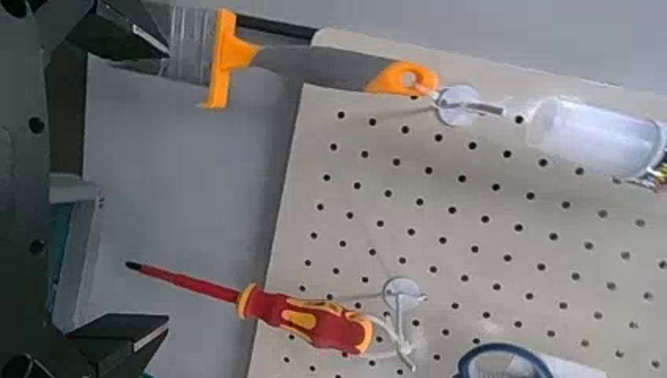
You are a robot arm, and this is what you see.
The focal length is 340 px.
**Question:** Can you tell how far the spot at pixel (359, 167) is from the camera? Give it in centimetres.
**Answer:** Roughly 30.9 cm

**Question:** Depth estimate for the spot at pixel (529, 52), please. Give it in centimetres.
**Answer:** Roughly 29.0 cm

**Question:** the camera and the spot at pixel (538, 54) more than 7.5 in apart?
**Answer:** Yes

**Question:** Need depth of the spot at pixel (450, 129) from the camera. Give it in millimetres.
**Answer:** Roughly 288 mm

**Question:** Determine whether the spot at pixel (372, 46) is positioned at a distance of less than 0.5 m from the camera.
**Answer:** Yes

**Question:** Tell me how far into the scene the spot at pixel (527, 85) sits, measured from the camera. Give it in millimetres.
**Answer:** Roughly 270 mm

